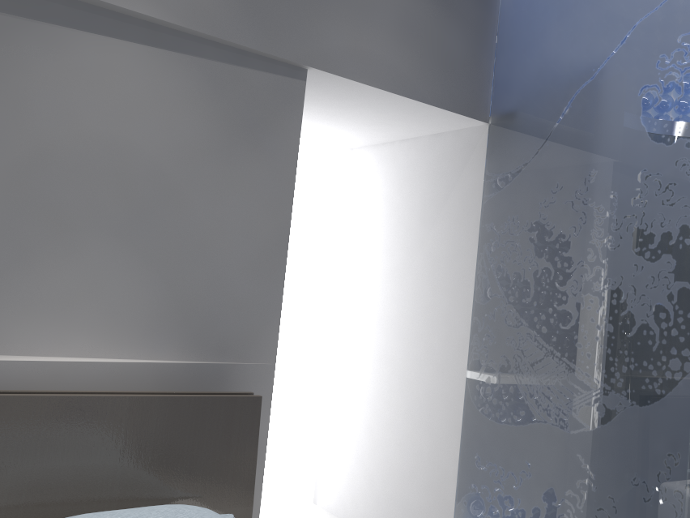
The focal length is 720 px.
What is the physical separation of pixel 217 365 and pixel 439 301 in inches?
49.8

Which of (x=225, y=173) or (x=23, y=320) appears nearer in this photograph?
(x=23, y=320)

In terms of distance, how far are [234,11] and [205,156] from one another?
0.51m

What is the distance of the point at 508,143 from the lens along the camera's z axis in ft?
10.1

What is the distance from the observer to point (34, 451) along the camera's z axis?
195 centimetres

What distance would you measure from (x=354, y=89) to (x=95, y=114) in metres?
1.07

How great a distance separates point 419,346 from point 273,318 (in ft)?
3.44

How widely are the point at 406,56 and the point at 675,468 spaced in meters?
1.80

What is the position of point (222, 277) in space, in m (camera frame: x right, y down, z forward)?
(-0.43, 0.06, 2.50)

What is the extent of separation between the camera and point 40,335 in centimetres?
217

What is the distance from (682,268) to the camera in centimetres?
238

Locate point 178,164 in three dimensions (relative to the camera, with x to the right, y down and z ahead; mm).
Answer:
(-559, -318, 2397)

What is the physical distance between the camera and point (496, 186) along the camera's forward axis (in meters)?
3.11

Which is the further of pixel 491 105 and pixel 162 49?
pixel 491 105

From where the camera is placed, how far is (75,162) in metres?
2.21

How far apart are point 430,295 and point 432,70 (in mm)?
1047

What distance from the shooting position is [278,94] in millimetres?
2609

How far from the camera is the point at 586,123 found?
275 cm

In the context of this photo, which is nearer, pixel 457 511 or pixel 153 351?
pixel 153 351

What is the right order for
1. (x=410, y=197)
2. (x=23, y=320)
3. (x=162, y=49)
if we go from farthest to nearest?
(x=410, y=197) > (x=162, y=49) > (x=23, y=320)

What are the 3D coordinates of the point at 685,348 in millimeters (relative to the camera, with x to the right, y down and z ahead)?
(1101, 288, 2343)

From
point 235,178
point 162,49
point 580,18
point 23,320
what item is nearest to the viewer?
point 23,320

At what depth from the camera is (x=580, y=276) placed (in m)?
2.71
